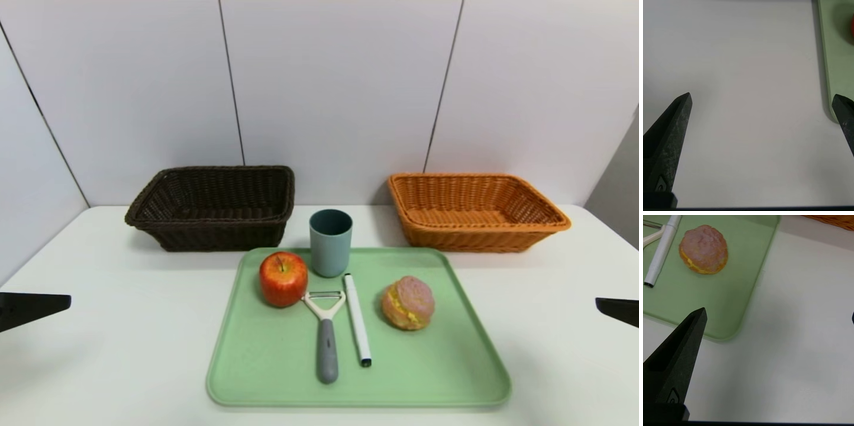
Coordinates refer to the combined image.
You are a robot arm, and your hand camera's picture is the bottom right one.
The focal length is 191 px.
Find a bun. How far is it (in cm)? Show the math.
Location: (704, 249)
Edges: (683, 261), (725, 240)
Size in pixels = √((725 − 683)² + (261 − 240)²) = 47 px
Real size ≈ 7.4 cm
Depth = focal length × real size / size in pixels = 191 × 7.4 / 47 = 30.1 cm
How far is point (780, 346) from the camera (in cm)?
30.2
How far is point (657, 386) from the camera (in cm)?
6.6
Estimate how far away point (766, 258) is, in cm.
33.5
